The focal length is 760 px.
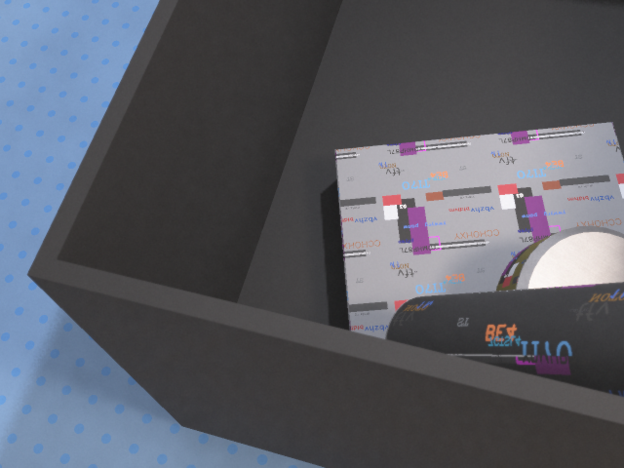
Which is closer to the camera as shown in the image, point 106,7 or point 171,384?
point 171,384

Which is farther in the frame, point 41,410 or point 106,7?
point 106,7

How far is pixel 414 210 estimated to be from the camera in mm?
458

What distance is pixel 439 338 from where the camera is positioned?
13.31 inches

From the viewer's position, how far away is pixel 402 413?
27.5 centimetres

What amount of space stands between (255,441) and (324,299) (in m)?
0.10

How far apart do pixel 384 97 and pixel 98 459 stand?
307 mm

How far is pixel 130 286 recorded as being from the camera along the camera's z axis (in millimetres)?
249

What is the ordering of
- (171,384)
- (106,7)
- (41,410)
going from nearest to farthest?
(171,384) < (41,410) < (106,7)

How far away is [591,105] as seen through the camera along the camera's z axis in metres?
0.52

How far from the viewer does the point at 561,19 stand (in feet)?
1.84

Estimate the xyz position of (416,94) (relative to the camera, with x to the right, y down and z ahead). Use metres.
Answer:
(0.074, -0.099, 0.541)

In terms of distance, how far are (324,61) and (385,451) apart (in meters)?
0.32

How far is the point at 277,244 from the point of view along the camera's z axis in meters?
0.50

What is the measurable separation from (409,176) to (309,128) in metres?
0.10

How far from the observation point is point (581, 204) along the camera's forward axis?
0.45m

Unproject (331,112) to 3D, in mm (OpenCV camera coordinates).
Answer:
(14, -87, 541)
